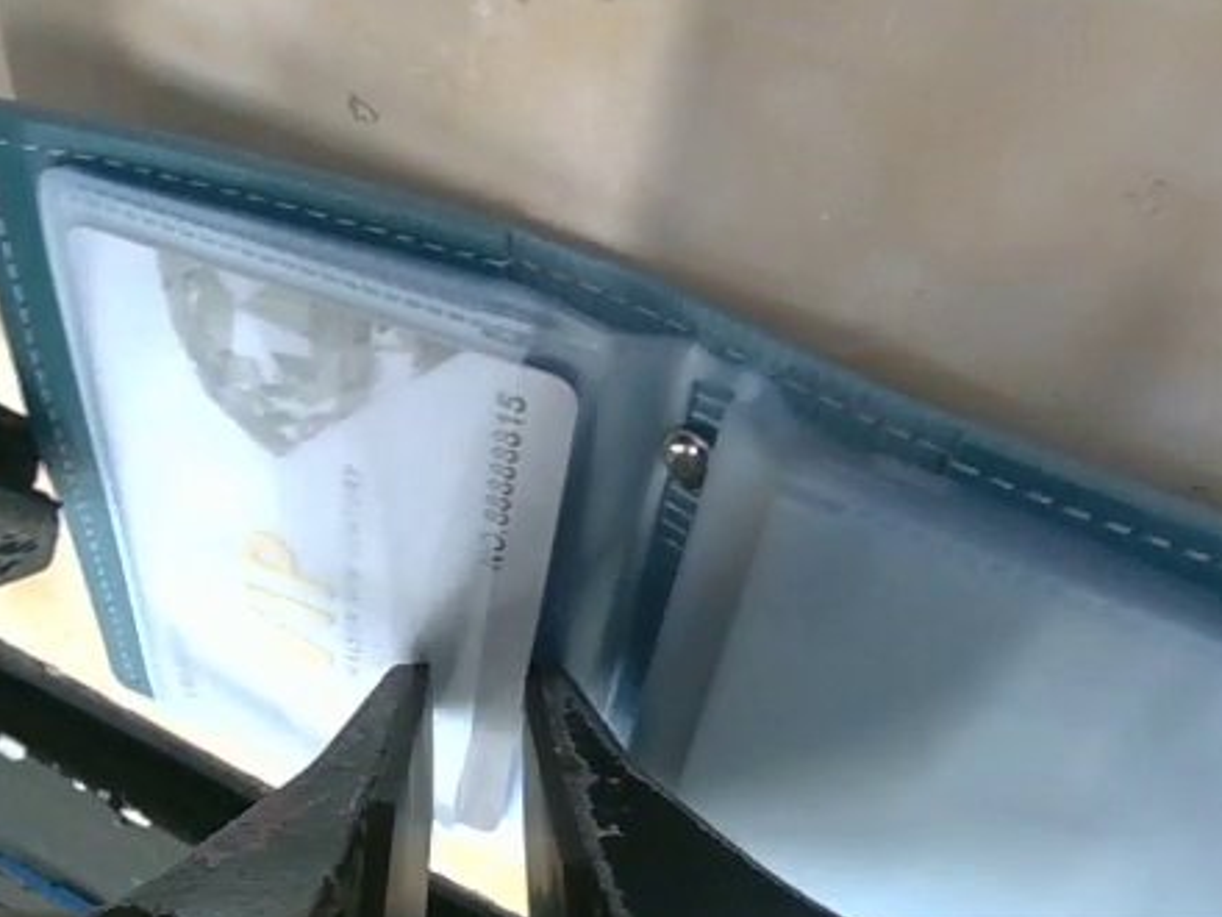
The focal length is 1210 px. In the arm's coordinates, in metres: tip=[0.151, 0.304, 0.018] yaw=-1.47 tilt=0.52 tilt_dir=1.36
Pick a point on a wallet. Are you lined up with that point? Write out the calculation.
Wallet: at (1051, 709)
Where the gripper would land: (477, 682)
Gap right in the image ~ 0.061 m
Gap up in the image ~ 0.032 m, after correcting for the viewing angle (in raw pixels, the point is below the landing spot)
Image right, in the arm's axes = (cos(yaw), sin(yaw)) = (cos(-1.47), sin(-1.47)) = (0.101, -0.995)
Image up, in the arm's axes = (-sin(yaw), cos(yaw)) = (0.995, 0.101)
Move = gap right * image right + gap up * image up = 0.061 * (0.101, -0.995) + 0.032 * (0.995, 0.101) = (0.038, -0.057) m
New position = tip + move = (0.151, 0.304) + (0.038, -0.057) = (0.189, 0.247) m
Length of the move = sqrt(0.038**2 + (-0.057)**2) = 0.069 m
Lined up (within 0.02 m)? 0.069 >= 0.02, so no
